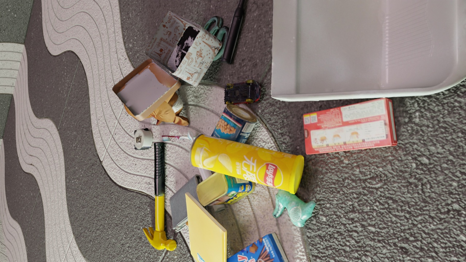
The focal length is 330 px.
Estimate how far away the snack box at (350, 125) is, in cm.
56.5
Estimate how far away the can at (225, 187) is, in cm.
72.4
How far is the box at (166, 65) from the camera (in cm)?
82.3
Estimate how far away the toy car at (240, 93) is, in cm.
73.9
